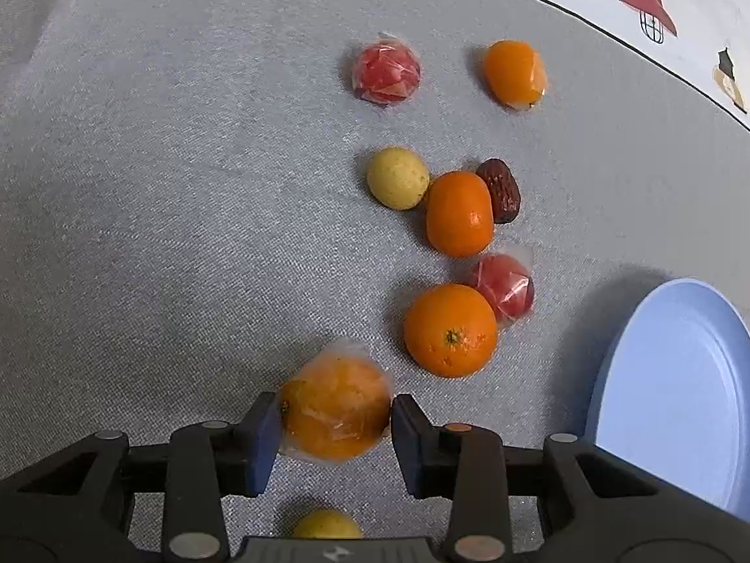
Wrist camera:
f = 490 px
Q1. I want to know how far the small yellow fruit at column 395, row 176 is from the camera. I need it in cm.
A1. Approximately 19.8 cm.

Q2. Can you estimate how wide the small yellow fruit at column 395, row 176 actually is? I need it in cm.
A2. Approximately 2.6 cm.

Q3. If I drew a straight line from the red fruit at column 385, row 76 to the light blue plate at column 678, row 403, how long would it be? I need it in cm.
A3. Approximately 24.9 cm.

